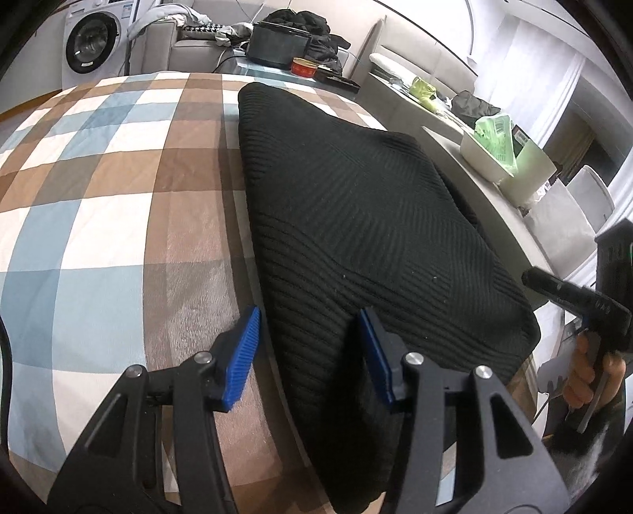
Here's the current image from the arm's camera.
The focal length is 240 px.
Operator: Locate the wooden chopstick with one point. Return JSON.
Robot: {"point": null}
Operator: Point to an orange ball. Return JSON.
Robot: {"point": null}
